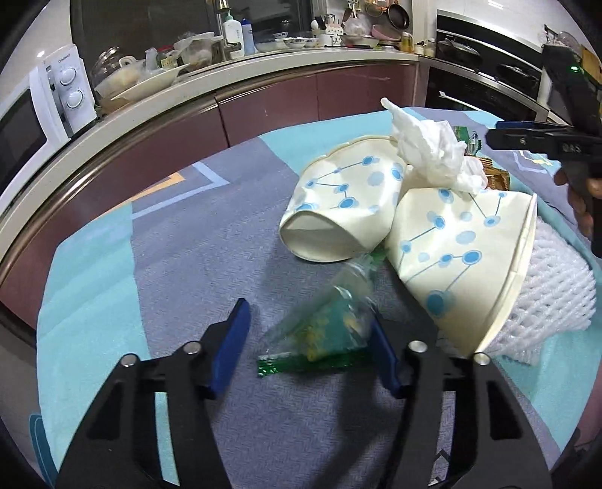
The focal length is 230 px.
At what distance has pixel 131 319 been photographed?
12.0 centimetres

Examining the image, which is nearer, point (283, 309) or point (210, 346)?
point (210, 346)

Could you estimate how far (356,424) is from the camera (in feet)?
0.27

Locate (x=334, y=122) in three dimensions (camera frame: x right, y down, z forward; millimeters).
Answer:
(43, -158, 272)

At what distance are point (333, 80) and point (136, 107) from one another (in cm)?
59.5

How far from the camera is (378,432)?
7.6 centimetres

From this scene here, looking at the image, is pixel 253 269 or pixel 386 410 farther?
pixel 253 269

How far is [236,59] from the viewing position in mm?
694

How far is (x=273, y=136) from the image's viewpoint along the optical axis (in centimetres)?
25.4

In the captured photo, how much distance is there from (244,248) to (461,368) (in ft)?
0.46

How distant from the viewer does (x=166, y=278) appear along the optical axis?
14.0 cm

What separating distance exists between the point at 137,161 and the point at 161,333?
0.37 metres

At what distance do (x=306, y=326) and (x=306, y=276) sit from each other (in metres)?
0.03

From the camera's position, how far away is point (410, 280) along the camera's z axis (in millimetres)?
104

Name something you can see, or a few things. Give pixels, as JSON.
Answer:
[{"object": "clear green-edged wrapper", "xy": [323, 331]}, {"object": "oven", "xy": [485, 83]}]

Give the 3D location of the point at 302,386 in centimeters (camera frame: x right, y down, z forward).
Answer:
(0.1, 6.8, 9.6)

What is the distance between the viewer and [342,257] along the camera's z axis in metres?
0.13
